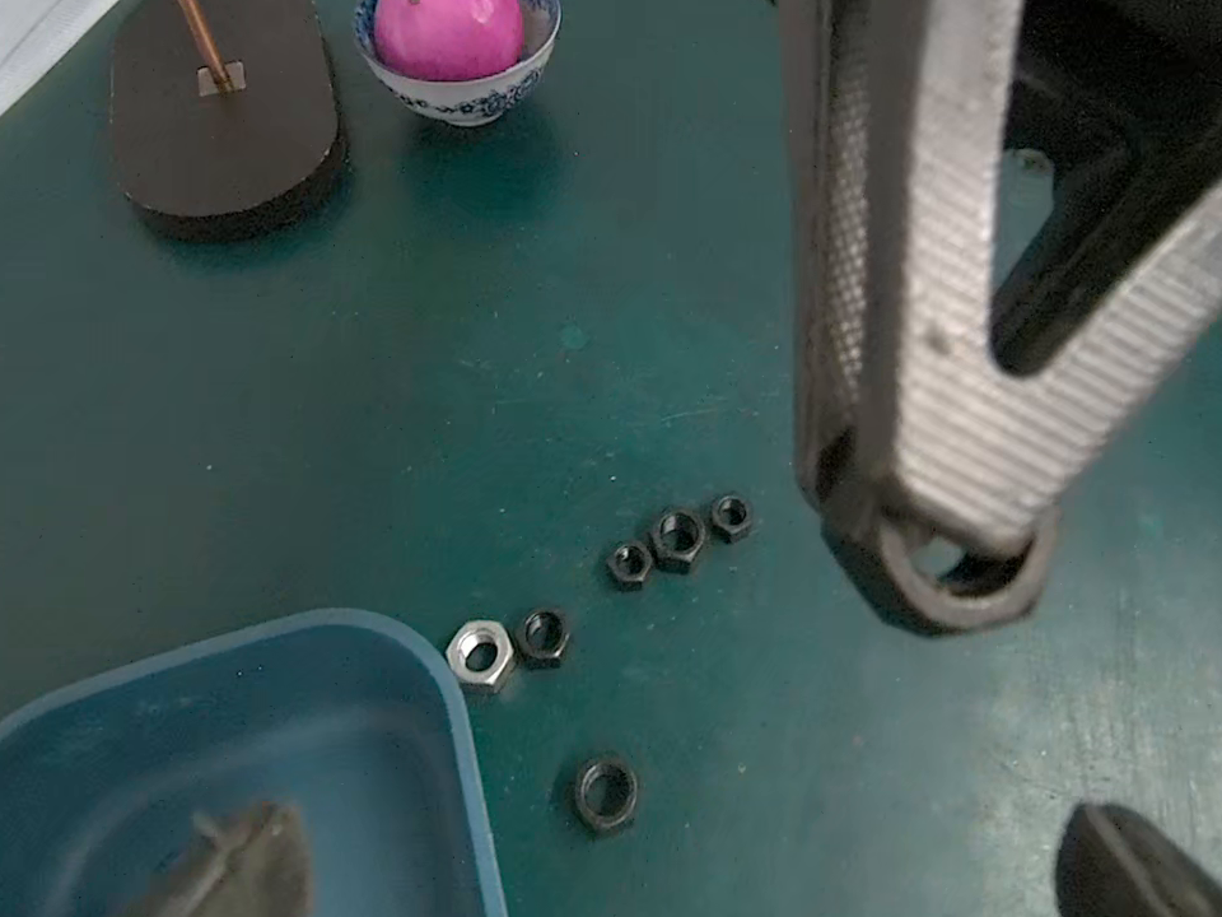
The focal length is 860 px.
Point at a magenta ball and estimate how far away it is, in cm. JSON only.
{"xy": [447, 8], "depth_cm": 44.7}
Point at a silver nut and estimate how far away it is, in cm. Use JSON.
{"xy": [481, 656], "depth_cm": 34.0}
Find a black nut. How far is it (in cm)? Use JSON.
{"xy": [676, 534], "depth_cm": 37.1}
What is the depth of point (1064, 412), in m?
0.079
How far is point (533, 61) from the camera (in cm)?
45.9
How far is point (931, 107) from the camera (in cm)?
7.6
